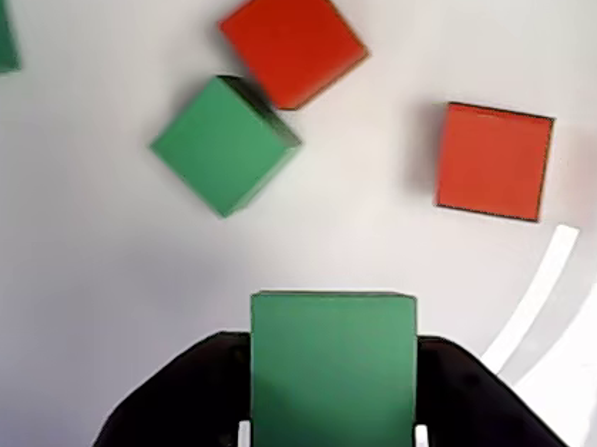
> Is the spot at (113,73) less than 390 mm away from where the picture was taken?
yes
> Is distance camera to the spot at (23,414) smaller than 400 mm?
yes
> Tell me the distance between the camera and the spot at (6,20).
approximately 187 mm
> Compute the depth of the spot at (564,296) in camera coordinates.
approximately 185 mm
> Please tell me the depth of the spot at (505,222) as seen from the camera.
approximately 186 mm
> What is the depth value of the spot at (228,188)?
approximately 173 mm
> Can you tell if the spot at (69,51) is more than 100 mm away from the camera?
yes
